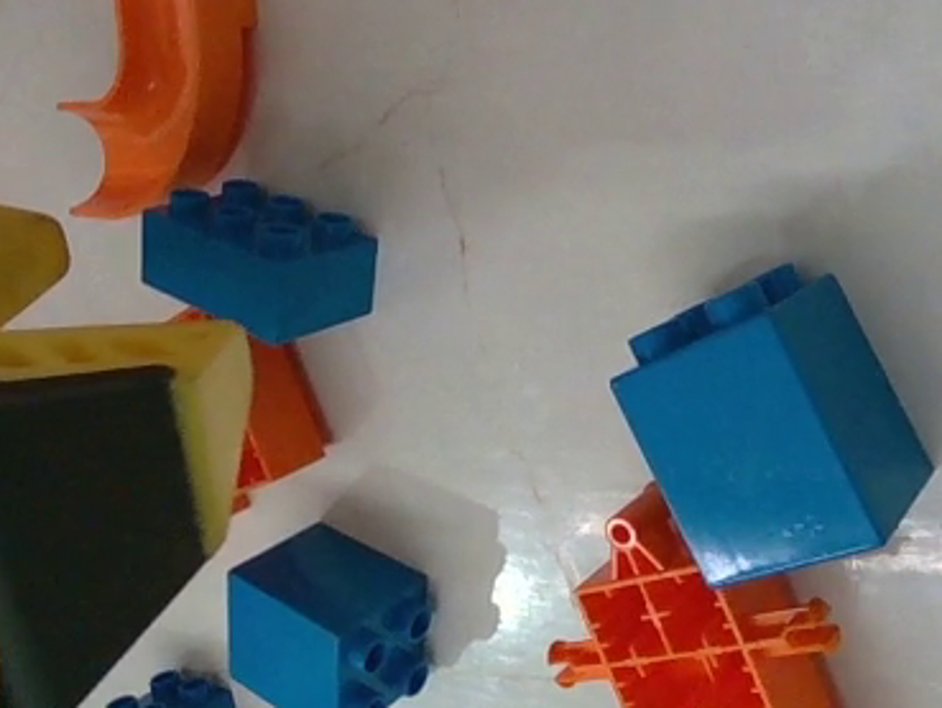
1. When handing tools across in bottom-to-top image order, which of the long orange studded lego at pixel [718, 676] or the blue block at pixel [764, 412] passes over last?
The blue block.
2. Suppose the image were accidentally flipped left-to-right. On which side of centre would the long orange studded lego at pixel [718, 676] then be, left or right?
Left.
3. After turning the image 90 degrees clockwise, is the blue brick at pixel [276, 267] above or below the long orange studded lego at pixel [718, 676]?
Above.
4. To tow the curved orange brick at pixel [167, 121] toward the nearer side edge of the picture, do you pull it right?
No.
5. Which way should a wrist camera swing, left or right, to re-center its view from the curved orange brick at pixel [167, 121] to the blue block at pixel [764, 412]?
Right.
